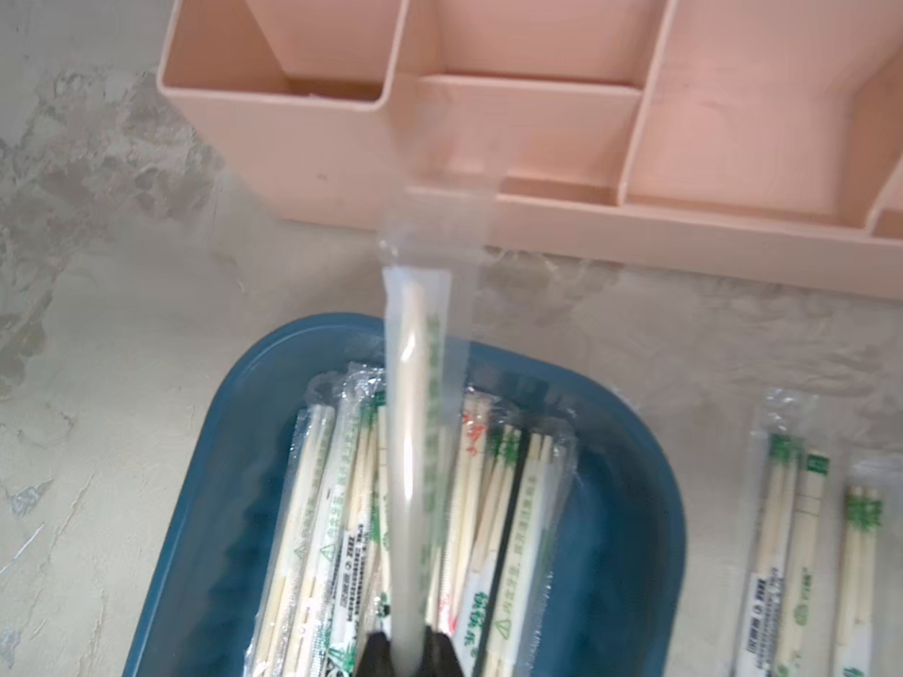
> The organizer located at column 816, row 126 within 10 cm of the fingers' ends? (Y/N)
N
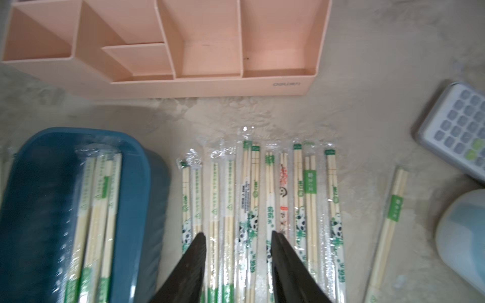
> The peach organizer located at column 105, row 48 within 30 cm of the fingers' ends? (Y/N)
Y
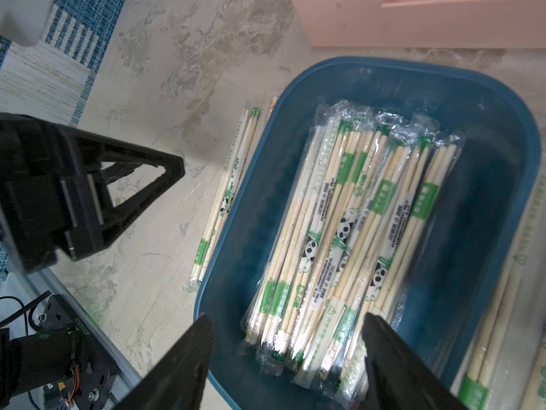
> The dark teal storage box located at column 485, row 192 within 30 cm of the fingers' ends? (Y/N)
Y
